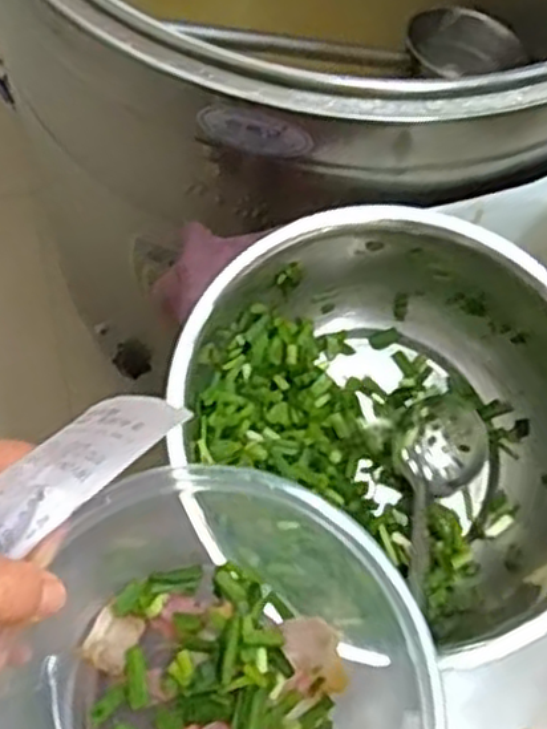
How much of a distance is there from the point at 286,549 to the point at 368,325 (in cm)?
17.9

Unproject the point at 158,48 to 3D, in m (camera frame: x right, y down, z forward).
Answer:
(-0.074, -0.205, 0.563)

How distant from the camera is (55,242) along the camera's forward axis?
1.51 meters

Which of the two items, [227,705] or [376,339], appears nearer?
[227,705]

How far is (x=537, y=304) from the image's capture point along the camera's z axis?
1.893 ft

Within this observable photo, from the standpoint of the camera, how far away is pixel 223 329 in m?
0.56

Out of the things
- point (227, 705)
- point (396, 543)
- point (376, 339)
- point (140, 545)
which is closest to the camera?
point (227, 705)

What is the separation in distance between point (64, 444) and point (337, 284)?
0.31 meters

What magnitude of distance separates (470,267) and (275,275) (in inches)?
4.95

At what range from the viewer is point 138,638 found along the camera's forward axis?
42.9cm

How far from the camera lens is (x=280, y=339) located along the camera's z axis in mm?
593

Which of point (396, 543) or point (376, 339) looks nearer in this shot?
point (396, 543)

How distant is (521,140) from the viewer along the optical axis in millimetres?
641

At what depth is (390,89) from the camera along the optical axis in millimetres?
568

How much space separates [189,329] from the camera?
523 mm

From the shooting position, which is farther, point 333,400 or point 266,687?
point 333,400

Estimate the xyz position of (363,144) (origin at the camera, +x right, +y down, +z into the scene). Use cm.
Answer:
(6.5, -16.2, 65.2)

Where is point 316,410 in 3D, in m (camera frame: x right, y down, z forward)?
(0.027, 0.028, 0.587)

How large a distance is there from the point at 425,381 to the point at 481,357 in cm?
4.0

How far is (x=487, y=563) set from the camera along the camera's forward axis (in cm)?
57.1

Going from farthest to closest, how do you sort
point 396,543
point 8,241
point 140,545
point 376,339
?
1. point 8,241
2. point 376,339
3. point 396,543
4. point 140,545

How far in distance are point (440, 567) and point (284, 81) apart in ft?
1.03

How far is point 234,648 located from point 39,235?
3.960ft
